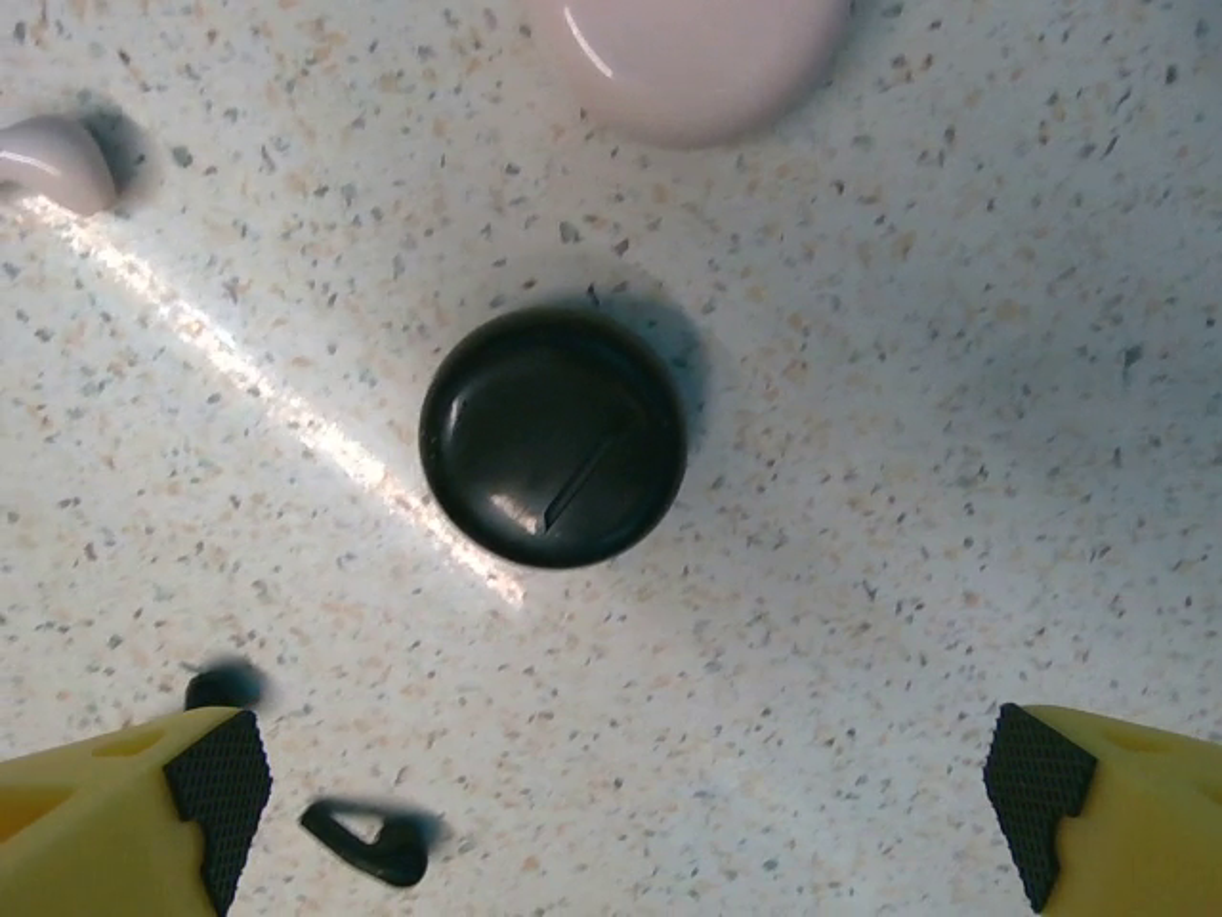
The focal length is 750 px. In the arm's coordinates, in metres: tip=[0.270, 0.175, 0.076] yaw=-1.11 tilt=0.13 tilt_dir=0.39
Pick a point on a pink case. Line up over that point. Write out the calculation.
Pink case: at (688, 58)
Spot straight below the gripper: (620, 566)
Offset right in the picture: about 0.010 m
Offset up in the picture: about 0.084 m
Picture right, in the arm's axes = (cos(yaw), sin(yaw)) = (cos(-1.11), sin(-1.11)) = (0.445, -0.896)
Picture up, in the arm's axes = (-sin(yaw), cos(yaw)) = (0.896, 0.445)
Move = offset right * picture right + offset up * picture up = 0.010 * (0.445, -0.896) + 0.084 * (0.896, 0.445) = (0.080, 0.028) m
New position = tip + move = (0.270, 0.175) + (0.080, 0.028) = (0.350, 0.203) m
Distance to move = sqrt(0.080^2 + 0.028^2) = 0.085 m
Lined up to begin with (within 0.02 m)? 0.085 >= 0.02, so no
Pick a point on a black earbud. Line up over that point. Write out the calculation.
Black earbud: at (363, 843)
Spot straight below the gripper: (620, 566)
Offset right in the picture: about -0.063 m
Offset up in the picture: about -0.079 m
Picture right, in the arm's axes = (cos(yaw), sin(yaw)) = (cos(-1.11), sin(-1.11)) = (0.445, -0.896)
Picture up, in the arm's axes = (-sin(yaw), cos(yaw)) = (0.896, 0.445)
Move = offset right * picture right + offset up * picture up = -0.063 * (0.445, -0.896) + (-0.079) * (0.896, 0.445) = (-0.099, 0.021) m
New position = tip + move = (0.270, 0.175) + (-0.099, 0.021) = (0.171, 0.196) m
Distance to move = sqrt((-0.099)^2 + 0.021^2) = 0.101 m
Lined up to begin with (within 0.02 m)? 0.101 >= 0.02, so no
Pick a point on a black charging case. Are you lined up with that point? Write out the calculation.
Black charging case: at (556, 465)
Spot straight below the gripper: (620, 566)
Offset right in the picture: about -0.011 m
Offset up in the picture: about 0.020 m
Picture right, in the arm's axes = (cos(yaw), sin(yaw)) = (cos(-1.11), sin(-1.11)) = (0.445, -0.896)
Picture up, in the arm's axes = (-sin(yaw), cos(yaw)) = (0.896, 0.445)
Move = offset right * picture right + offset up * picture up = -0.011 * (0.445, -0.896) + 0.020 * (0.896, 0.445) = (0.013, 0.019) m
New position = tip + move = (0.270, 0.175) + (0.013, 0.019) = (0.283, 0.194) m
Distance to move = sqrt(0.013^2 + 0.019^2) = 0.023 m
Lined up (within 0.02 m)? 0.023 >= 0.02, so no
